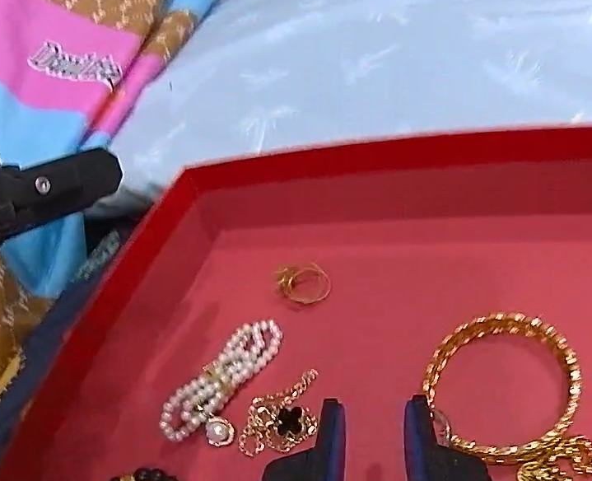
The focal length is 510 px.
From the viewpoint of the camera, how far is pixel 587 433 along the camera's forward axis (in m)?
0.138

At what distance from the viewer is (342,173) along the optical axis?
9.52 inches

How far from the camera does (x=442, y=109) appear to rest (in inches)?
10.02

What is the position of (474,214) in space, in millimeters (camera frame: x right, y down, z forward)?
(82, -13, 227)

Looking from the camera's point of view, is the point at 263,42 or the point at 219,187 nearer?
the point at 219,187

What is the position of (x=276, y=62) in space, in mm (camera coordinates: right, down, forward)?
(-18, -137, 377)

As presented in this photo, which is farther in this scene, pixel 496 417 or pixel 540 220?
pixel 540 220

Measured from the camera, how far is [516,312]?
18.4cm

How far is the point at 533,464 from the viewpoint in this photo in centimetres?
13.8

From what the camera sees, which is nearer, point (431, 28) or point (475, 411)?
point (475, 411)

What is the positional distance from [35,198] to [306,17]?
35.1 centimetres

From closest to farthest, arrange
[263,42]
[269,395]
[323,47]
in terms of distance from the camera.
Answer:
[269,395], [323,47], [263,42]

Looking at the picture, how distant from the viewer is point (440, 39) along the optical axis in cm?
31.5

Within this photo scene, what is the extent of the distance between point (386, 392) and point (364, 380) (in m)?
0.011

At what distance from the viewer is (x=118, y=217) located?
0.388 metres

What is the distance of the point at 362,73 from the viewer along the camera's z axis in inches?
12.41

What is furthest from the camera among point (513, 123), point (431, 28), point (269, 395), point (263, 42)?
point (263, 42)

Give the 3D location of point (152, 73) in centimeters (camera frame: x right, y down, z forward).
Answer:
(-14.3, -16.4, 46.9)

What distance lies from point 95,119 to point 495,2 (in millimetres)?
338

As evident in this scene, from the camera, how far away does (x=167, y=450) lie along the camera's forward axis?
205 millimetres

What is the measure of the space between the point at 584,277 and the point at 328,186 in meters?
0.127

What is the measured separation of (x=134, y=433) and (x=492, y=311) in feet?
0.554

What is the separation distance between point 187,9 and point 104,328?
46.5 centimetres
